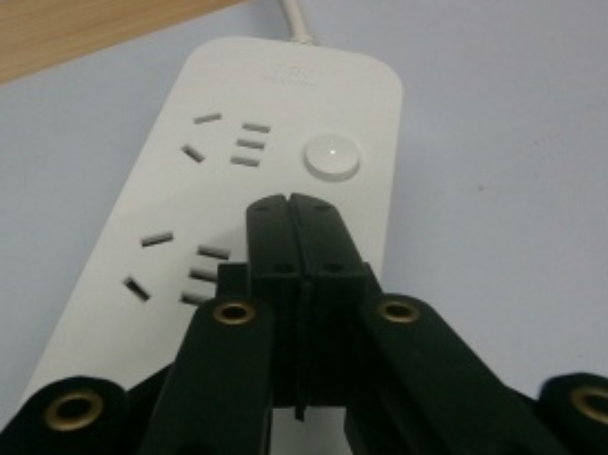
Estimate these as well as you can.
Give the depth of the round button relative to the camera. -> 12.5 centimeters.
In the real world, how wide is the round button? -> 1.4 centimeters.
